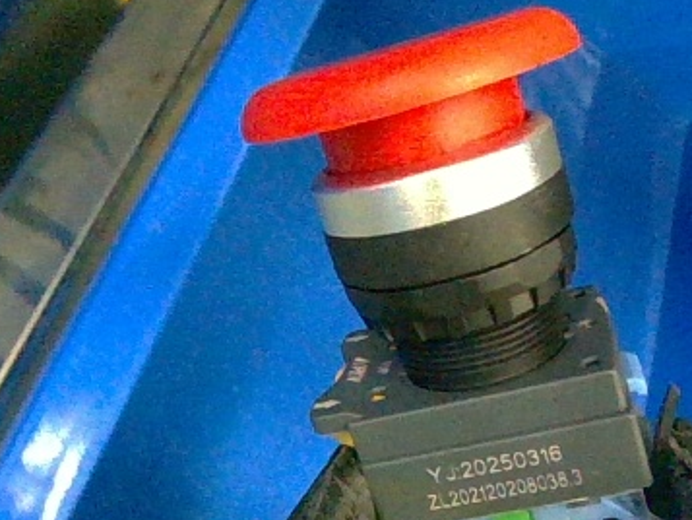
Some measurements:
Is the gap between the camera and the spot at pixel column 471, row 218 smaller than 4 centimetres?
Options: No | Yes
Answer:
No
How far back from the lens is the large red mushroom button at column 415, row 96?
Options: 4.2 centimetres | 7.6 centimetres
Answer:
7.6 centimetres
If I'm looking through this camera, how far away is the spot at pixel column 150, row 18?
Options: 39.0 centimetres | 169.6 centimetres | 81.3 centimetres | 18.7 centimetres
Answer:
39.0 centimetres
